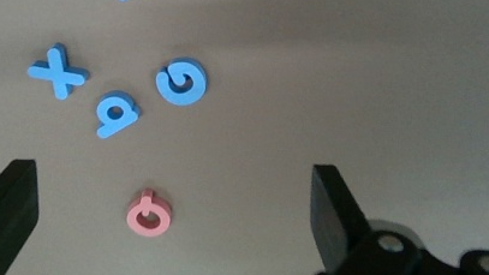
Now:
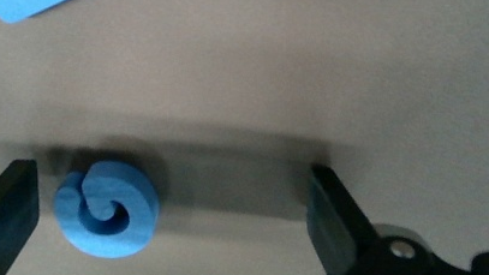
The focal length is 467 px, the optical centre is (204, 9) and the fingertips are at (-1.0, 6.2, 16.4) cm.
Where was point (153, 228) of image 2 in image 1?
[205, 84]
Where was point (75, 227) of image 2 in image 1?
[168, 92]
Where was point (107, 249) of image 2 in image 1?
[186, 99]
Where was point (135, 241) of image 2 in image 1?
[198, 92]
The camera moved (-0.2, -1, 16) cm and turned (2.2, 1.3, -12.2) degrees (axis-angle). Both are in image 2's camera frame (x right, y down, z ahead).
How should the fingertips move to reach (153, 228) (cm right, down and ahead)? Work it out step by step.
Same point in image 1: (205, 84)
Lens distortion: small
Without the rotation = (205, 84) rotated by (-2.2, -1.3, 12.2) degrees = (177, 100)
Shift in y = 100 - 228 = -128 px
Pixels from centre = 100 - 9 = 91 px
Depth = (focal length * move down - pixels from centre * move ahead) / shift = (467 * (-1) - 91 * 16) / (-128) = (-467 - 1456) / (-128) = -1923 / (-128) = 15.0 cm
Right of the camera = (x - centre x) * depth / focal length = (153 - 204) * 15.0 / 467 = -1.6 cm
Down from the camera = (y - centre y) * depth / focal length = (228 - 9) * 15.0 / 467 = 7.0 cm
Offset = (right, down, depth) - fingertips = (-1.6, 7.0, 15.0) - (-1.0, 6.2, 16.4) = (-0.6, 0.8, -1.4) cm
Would the fingertips close on that exact spot? yes
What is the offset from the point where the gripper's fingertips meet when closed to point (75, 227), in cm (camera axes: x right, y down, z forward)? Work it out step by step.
Same point in image 1: (168, 92)
Lens distortion: small
Without the rotation = (168, 92) rotated by (-2.2, -1.3, 12.2) degrees = (138, 100)
Shift in y = 100 - 227 = -127 px
Pixels from centre = 100 - 9 = 91 px
Depth = (focal length * move down - pixels from centre * move ahead) / shift = (467 * (-1) - 91 * 16) / (-127) = (-467 - 1456) / (-127) = -1923 / (-127) = 15.1 cm
Right of the camera = (x - centre x) * depth / focal length = (75 - 204) * 15.1 / 467 = -4.2 cm
Down from the camera = (y - centre y) * depth / focal length = (227 - 9) * 15.1 / 467 = 7.0 cm
Offset = (right, down, depth) - fingertips = (-4.2, 7.0, 15.1) - (-1.0, 6.2, 16.4) = (-3.2, 0.8, -1.3) cm
Would the fingertips close on that exact spot? maybe
